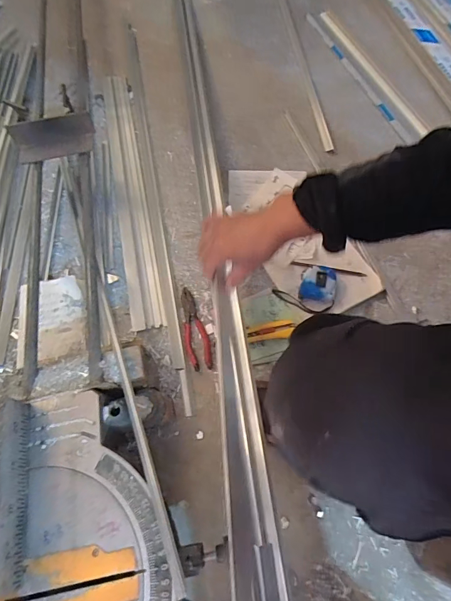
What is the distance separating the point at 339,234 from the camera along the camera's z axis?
0.432m

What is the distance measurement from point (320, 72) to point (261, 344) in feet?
2.799

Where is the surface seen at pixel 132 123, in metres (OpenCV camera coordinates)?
(-0.251, -0.480, 1.004)

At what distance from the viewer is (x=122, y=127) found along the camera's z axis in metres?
1.002

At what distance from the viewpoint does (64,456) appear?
0.543m

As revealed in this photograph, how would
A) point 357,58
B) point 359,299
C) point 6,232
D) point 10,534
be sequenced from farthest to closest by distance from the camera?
point 357,58 → point 6,232 → point 359,299 → point 10,534

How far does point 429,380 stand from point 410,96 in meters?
0.997

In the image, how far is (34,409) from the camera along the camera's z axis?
57.5 cm

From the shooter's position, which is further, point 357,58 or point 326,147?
point 357,58

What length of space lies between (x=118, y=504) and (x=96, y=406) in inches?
5.39

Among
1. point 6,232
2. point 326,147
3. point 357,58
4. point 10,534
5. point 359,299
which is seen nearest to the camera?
point 10,534

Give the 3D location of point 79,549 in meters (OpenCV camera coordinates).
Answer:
(-0.189, 0.323, 0.494)

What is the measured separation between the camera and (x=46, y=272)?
82.5 centimetres

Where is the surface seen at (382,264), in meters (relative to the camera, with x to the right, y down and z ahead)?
(0.326, -0.076, 0.785)

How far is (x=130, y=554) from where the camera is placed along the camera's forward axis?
0.487 m

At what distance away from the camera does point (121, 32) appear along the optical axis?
1100 mm

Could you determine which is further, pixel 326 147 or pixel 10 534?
pixel 326 147

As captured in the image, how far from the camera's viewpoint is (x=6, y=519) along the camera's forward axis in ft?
1.546

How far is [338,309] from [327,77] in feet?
2.416

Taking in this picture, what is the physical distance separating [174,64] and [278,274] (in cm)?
67.1

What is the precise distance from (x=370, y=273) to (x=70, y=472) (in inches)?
25.33

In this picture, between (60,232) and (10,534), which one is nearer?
(10,534)

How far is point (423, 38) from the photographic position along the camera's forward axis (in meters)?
1.055
